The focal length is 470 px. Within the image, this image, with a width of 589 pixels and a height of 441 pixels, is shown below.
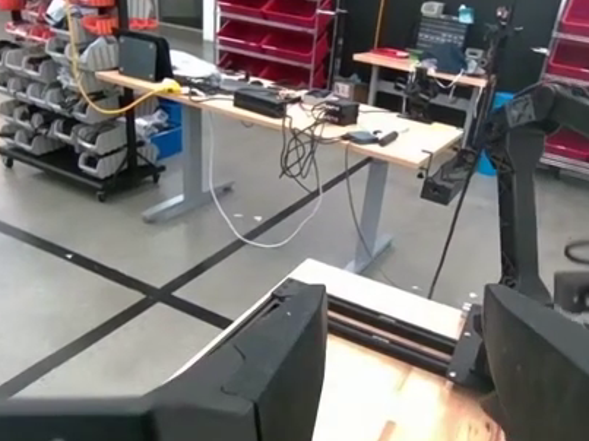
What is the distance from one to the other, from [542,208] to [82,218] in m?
3.269

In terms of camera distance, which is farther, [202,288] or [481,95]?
[481,95]

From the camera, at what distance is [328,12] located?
4947mm

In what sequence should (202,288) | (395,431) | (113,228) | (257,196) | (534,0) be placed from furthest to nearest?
(534,0) > (257,196) > (113,228) > (202,288) > (395,431)

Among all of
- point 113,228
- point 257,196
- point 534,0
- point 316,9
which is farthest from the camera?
point 316,9

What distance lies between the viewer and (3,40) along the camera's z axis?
327.3 centimetres

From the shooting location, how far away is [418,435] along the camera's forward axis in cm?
59.8

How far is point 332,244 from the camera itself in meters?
2.911

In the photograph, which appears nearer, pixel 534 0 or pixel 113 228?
pixel 113 228

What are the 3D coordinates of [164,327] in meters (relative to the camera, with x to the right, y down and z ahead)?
(-0.557, 0.470, 2.163)

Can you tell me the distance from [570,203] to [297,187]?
2.288 metres

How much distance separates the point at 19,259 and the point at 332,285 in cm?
221.7

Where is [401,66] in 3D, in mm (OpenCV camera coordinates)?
(1000, -1440, 4326)

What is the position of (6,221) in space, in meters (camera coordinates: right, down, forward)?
(-1.587, 0.005, 2.888)

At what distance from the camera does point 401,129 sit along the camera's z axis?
2272 millimetres

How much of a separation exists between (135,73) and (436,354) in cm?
249.2

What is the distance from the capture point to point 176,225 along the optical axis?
9.817ft

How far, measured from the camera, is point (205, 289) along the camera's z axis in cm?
243.1

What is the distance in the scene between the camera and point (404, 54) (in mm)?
4735

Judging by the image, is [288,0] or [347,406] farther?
[288,0]

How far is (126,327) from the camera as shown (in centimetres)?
215.2

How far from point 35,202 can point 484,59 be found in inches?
150.23

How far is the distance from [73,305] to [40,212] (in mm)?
1001
